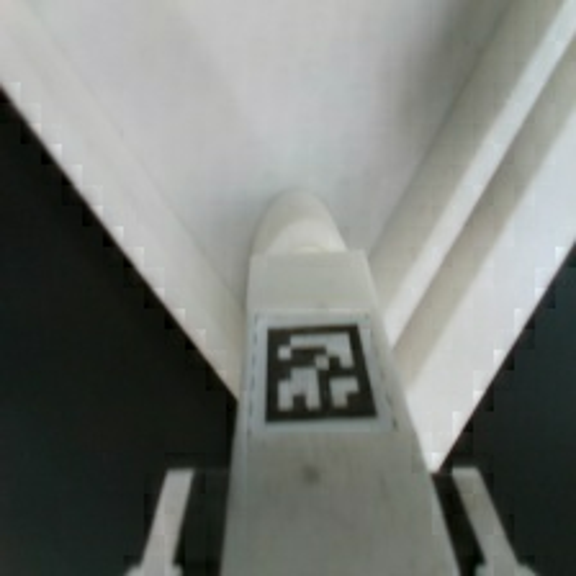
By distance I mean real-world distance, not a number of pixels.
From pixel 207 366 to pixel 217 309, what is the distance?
0.097 feet

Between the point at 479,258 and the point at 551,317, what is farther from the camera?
the point at 551,317

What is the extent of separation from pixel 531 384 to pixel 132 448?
163mm

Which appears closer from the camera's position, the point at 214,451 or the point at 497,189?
the point at 497,189

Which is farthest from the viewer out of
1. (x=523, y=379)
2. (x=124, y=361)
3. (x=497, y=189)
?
(x=523, y=379)

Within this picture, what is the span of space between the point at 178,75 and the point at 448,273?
0.094m

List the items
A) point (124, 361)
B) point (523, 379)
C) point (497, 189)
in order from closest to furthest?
point (497, 189) < point (124, 361) < point (523, 379)

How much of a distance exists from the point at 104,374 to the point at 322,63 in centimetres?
10.0

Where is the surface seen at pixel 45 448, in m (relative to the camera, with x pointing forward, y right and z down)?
(0.151, -0.092, 0.034)

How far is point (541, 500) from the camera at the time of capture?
0.184m

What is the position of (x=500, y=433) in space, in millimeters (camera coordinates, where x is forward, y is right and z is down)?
(175, 89, 36)

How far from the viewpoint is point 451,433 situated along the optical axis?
138mm

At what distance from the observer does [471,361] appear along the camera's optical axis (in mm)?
135

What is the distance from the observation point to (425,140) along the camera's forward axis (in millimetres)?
148

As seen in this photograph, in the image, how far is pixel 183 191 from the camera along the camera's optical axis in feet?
0.458

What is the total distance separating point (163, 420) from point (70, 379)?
0.033 m

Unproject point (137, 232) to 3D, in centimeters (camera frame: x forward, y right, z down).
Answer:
(11.4, -4.3, -0.8)

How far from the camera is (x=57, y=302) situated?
0.466 ft

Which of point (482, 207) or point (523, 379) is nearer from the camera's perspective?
point (482, 207)

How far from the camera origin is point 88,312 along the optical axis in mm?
144

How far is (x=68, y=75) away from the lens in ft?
0.403

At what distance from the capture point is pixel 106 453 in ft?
0.506

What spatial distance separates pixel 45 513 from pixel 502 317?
0.559ft
